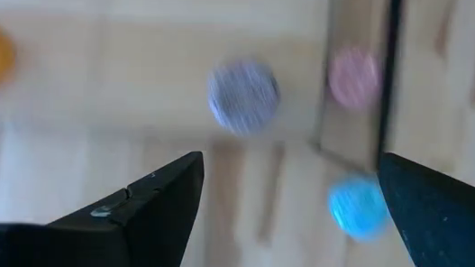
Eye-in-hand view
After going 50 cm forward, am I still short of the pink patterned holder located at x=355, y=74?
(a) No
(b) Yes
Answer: (a) No
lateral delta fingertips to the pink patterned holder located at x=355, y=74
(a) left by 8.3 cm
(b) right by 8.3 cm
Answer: (b) right by 8.3 cm
